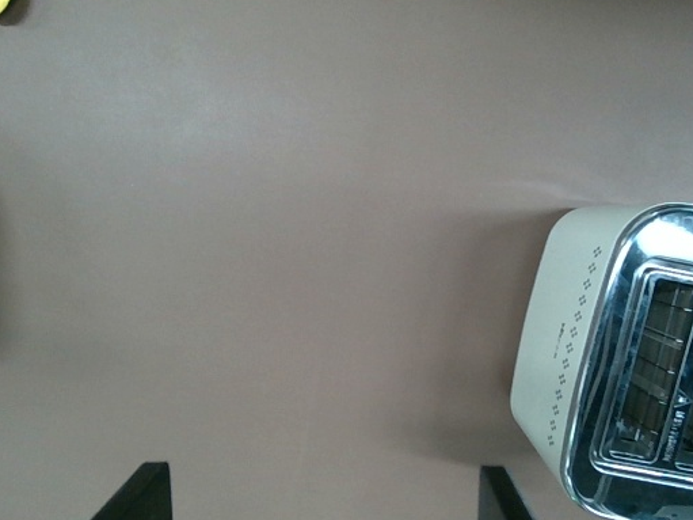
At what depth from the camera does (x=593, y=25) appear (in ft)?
1.721

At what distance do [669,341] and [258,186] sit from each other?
15.76 inches

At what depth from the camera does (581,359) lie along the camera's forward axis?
1.257ft

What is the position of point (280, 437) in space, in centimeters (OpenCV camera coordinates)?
(-7.3, 19.7, 57.4)

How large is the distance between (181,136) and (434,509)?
48.9cm

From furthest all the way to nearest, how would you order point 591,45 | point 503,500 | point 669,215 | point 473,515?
point 473,515 > point 591,45 > point 669,215 > point 503,500

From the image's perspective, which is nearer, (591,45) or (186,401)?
(591,45)

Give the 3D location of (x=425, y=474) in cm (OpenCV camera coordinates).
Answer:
(8.8, 23.9, 56.9)

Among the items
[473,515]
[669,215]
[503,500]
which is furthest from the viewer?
[473,515]

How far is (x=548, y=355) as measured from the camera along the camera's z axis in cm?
45.1

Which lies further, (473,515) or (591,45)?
(473,515)

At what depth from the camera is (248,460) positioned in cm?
57.8

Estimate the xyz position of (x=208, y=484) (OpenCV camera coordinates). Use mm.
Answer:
(-156, 252, 582)

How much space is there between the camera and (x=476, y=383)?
55.8 cm

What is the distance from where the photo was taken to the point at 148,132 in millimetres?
554

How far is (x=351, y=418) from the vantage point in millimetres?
568

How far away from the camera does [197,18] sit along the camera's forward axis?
543mm

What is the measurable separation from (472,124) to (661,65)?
19.8 centimetres

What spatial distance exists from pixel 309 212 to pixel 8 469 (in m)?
0.450

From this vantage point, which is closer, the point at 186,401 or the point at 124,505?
the point at 124,505

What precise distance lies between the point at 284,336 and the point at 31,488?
13.47 inches

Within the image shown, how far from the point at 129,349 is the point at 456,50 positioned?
1.527 feet

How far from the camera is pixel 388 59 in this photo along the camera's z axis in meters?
0.537
